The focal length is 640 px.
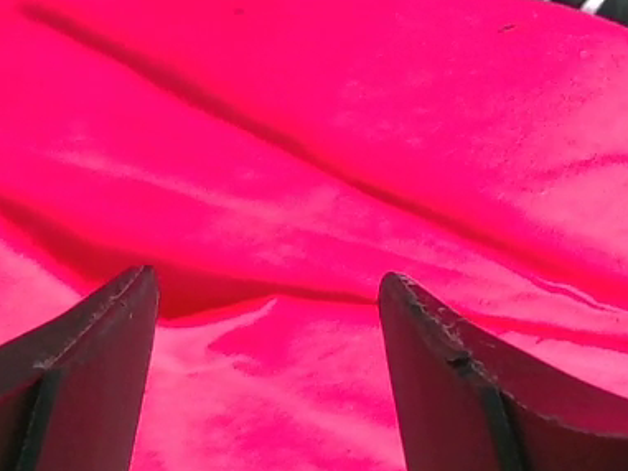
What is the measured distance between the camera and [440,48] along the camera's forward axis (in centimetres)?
19.1

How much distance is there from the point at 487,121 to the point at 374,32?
0.047 meters

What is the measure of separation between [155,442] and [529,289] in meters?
0.150

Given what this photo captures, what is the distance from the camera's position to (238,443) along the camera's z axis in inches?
9.83

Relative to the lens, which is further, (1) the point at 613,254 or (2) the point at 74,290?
(1) the point at 613,254

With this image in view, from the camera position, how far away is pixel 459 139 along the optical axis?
20.6 centimetres

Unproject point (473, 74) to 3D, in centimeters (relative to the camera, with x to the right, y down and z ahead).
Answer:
(4.9, -4.9, 19.6)

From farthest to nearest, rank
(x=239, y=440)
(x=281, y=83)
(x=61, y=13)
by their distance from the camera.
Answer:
(x=239, y=440), (x=281, y=83), (x=61, y=13)

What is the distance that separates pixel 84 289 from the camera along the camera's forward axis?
0.201m

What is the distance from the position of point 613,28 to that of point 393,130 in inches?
2.89

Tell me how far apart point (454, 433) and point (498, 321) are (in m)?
0.155

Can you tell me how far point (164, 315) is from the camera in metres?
0.214

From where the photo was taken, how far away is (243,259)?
0.209m

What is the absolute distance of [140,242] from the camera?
0.652ft

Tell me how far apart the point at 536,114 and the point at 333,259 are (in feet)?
0.261

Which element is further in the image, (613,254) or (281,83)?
(613,254)

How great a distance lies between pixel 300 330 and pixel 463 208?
0.070m

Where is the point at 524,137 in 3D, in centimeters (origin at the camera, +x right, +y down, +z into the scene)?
(6.8, -3.2, 20.9)

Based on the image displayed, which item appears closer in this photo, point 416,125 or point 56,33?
point 56,33

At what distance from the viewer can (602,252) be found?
0.778 feet

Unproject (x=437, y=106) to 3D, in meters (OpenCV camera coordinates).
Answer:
(0.038, -0.040, 0.199)

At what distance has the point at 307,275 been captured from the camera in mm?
218

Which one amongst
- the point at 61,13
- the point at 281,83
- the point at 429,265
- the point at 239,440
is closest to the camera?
the point at 61,13
